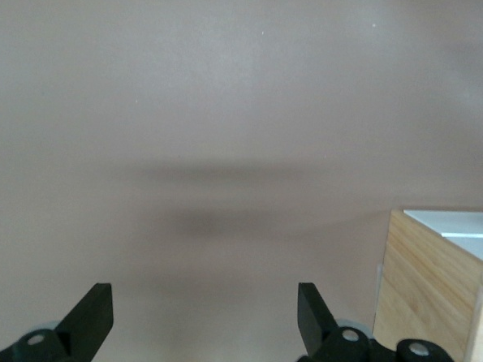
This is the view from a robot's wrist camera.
Looking at the image, how far left or right of the fingertips is the box at (431, 290)? Give it in cm.
Answer: Right by 30.0 cm.
From the fingertips, how far forward (along the gripper axis) is the box at (431, 290)? Give it in cm.
Answer: 26.6 cm.
